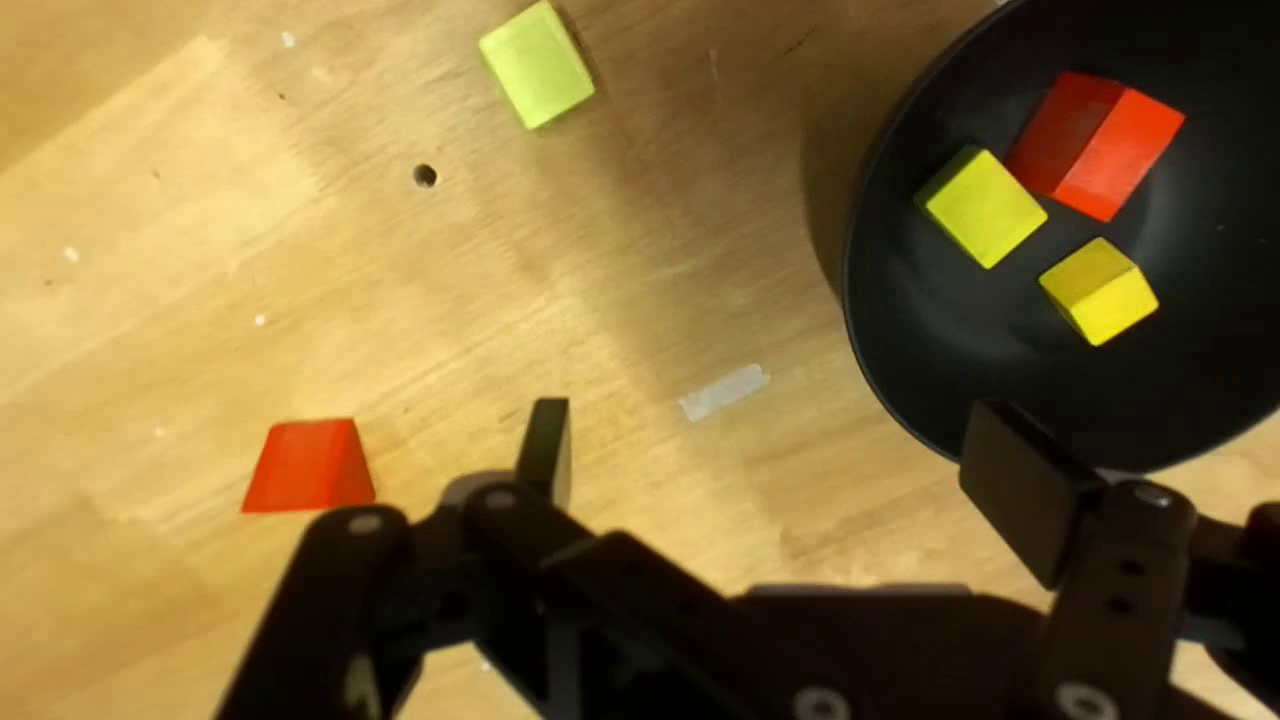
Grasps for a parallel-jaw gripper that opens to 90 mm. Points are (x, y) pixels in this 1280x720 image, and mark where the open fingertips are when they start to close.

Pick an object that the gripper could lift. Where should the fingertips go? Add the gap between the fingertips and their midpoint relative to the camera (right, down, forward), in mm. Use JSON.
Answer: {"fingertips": [[299, 396], [323, 511]], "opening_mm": 61, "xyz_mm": [-153, 42, 339]}

